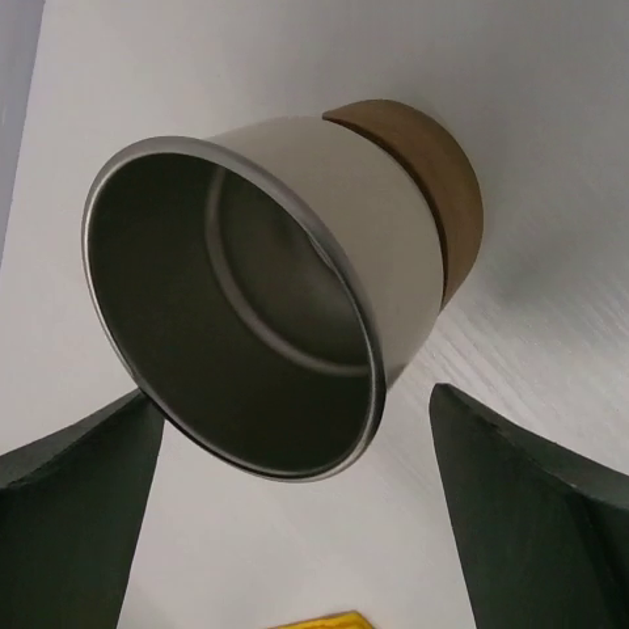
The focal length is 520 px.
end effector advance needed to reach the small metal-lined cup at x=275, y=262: 1.4 inches
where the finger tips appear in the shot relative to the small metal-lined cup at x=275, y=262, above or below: below
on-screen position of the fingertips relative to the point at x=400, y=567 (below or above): above
